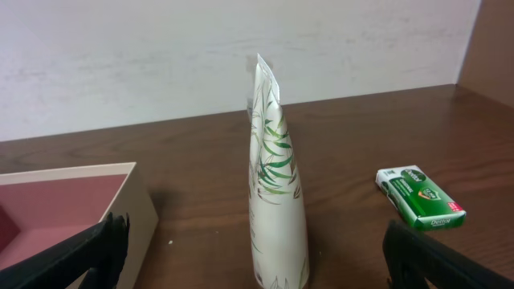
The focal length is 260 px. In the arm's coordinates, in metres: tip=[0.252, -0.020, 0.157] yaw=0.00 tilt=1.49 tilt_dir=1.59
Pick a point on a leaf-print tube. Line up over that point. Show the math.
Leaf-print tube: pixel (277, 212)
Spot straight below the gripper: below the image
Offset right in the image ≈ 0.008 m
Offset up in the image ≈ 0.066 m
Image right, in the arm's axes = (cos(yaw), sin(yaw)) = (cos(0.00), sin(0.00)) = (1.000, 0.000)
Image up, in the arm's axes = (-sin(yaw), cos(yaw)) = (0.000, 1.000)
Move = offset right × image right + offset up × image up = 0.008 × (1.000, 0.000) + 0.066 × (0.000, 1.000) = (0.008, 0.066) m
New position = tip + move = (0.252, -0.020) + (0.008, 0.066) = (0.260, 0.046) m
Length of the move = √(0.008² + 0.066²) = 0.066 m
Already lined up (within 0.02 m)? 0.066 ≥ 0.02, so no
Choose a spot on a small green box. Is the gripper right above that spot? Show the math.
Small green box: pixel (430, 212)
Spot straight below the gripper: below the image
Offset right in the image ≈ 0.165 m
Offset up in the image ≈ 0.139 m
Image right, in the arm's axes = (cos(yaw), sin(yaw)) = (cos(0.00), sin(0.00)) = (1.000, 0.000)
Image up, in the arm's axes = (-sin(yaw), cos(yaw)) = (0.000, 1.000)
Move = offset right × image right + offset up × image up = 0.165 × (1.000, 0.000) + 0.139 × (0.000, 1.000) = (0.165, 0.139) m
New position = tip + move = (0.252, -0.020) + (0.165, 0.139) = (0.417, 0.119) m
Length of the move = √(0.165² + 0.139²) = 0.216 m
Lined up (within 0.02 m)? 0.216 ≥ 0.02, so no
